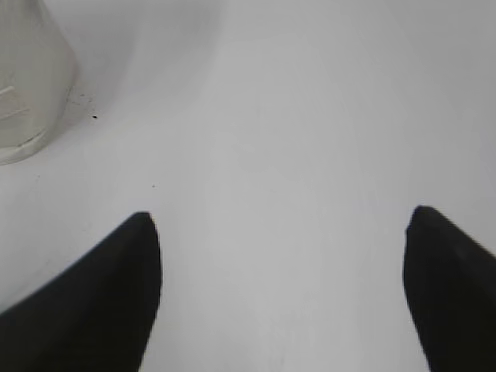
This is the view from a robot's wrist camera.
Query: Along the direction of approach, how far does the bag seen at (13, 76) lie ahead of the tips? In centimeters, please.
Result: 23.2
Query: How far does the bag seen at (13, 76) sit to either side of the jaws? In centimeters, please.
Result: left: 18.0
